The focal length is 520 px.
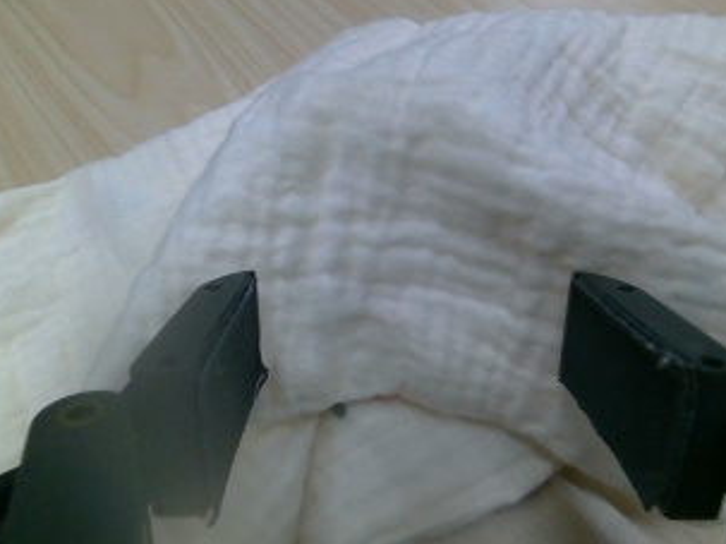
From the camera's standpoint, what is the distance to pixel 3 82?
0.194 meters

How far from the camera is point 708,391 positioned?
2.50 inches

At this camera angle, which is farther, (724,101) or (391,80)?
(724,101)

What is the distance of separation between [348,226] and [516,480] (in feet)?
0.221

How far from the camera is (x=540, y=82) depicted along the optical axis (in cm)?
11.5

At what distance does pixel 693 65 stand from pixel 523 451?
103 mm

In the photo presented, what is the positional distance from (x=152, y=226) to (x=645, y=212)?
0.125m

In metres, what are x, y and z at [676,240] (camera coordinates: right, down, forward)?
(0.058, -0.006, 0.095)

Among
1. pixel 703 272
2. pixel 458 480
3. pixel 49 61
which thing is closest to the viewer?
pixel 703 272

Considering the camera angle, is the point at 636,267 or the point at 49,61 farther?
the point at 49,61

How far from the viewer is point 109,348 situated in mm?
105

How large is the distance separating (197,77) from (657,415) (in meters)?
0.175

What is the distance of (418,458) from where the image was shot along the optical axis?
118 millimetres

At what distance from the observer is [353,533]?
0.112m

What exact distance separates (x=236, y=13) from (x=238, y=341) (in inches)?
6.39

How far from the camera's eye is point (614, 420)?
0.251 feet

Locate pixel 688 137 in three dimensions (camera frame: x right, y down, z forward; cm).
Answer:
(7.6, -3.1, 12.1)

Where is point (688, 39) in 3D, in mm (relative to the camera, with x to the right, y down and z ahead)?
(84, -60, 132)

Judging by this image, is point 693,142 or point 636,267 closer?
point 636,267

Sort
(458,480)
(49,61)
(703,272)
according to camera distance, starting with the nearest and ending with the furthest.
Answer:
(703,272), (458,480), (49,61)

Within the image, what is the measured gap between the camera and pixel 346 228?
0.332 ft

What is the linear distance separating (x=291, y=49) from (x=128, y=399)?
0.510 ft

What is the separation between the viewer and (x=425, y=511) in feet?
0.372
